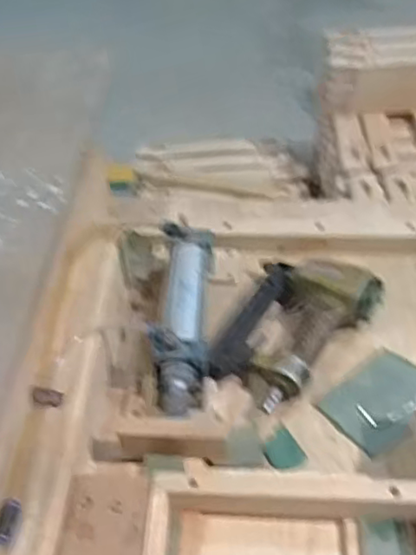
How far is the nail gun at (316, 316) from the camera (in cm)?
80.1
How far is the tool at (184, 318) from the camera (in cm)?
79.0
